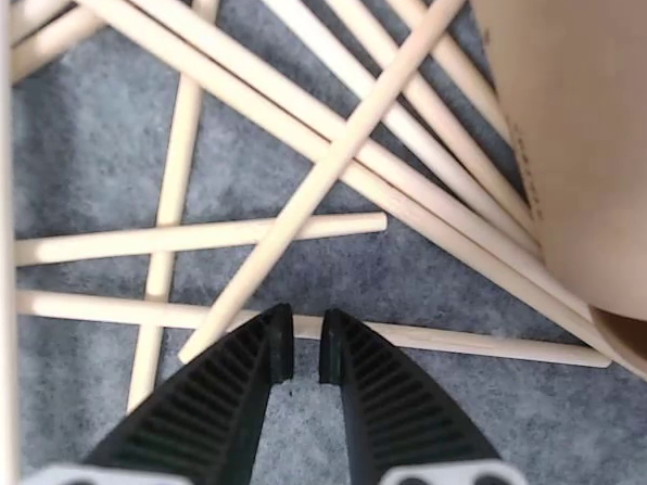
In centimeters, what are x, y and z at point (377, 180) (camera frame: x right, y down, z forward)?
(1.3, -1.5, 11.9)

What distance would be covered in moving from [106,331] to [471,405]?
10.1cm

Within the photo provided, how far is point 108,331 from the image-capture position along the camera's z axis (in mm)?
125

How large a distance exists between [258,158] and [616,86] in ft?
0.25

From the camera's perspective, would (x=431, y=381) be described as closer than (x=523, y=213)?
Yes

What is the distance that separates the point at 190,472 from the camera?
0.251ft

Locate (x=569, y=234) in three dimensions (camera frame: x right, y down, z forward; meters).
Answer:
(0.048, -0.001, 0.096)

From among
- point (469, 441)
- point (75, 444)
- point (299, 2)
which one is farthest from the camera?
point (75, 444)

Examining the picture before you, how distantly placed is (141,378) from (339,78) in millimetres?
89

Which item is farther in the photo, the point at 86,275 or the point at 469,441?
the point at 86,275

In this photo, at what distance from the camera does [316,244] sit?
126 mm

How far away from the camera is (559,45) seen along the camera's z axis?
0.08 metres

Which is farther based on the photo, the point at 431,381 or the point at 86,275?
the point at 86,275

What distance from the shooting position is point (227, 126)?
11.8cm

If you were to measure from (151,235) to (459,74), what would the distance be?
8.5cm

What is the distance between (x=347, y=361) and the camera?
0.10 m

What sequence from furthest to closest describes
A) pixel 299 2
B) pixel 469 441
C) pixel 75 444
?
pixel 75 444, pixel 299 2, pixel 469 441

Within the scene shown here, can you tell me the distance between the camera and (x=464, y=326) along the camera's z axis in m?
0.13

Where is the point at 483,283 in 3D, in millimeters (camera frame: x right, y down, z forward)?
(44, 11, 133)

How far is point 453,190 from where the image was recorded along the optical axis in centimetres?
12.5

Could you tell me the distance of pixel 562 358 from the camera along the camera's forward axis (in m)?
0.14

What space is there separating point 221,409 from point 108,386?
0.176 ft
